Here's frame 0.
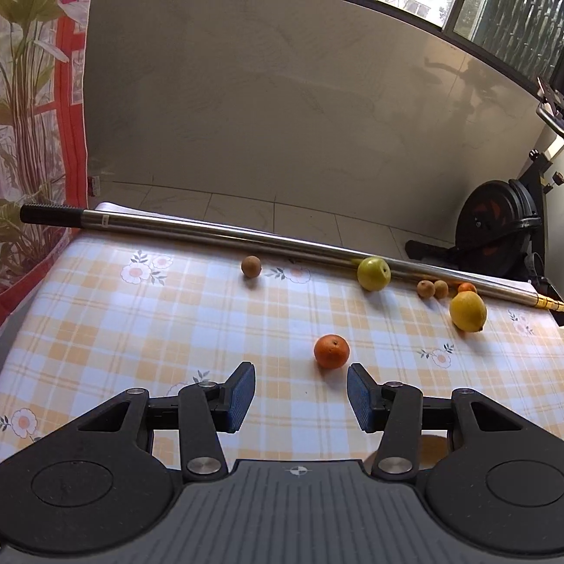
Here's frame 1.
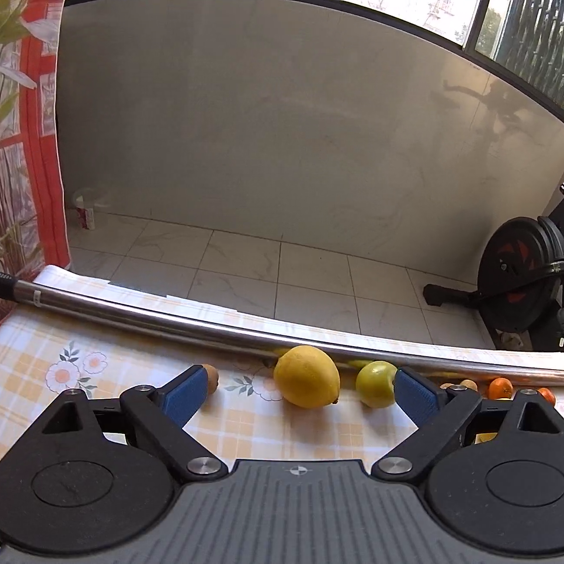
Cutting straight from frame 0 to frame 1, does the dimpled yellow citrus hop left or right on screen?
left
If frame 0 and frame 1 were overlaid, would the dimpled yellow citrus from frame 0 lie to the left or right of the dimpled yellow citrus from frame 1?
right
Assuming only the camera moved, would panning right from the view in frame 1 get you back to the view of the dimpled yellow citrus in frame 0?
no
